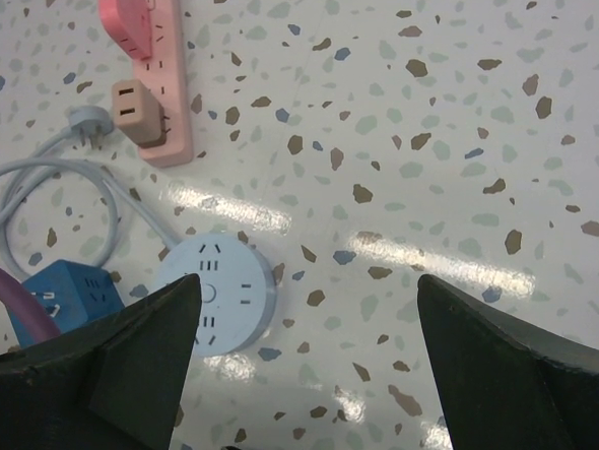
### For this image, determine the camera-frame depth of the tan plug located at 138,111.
12.7in

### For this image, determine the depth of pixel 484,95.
13.5in

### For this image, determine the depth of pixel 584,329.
11.4in

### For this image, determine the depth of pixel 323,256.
13.5in

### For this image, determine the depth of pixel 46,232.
15.9in

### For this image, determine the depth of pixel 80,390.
2.9in

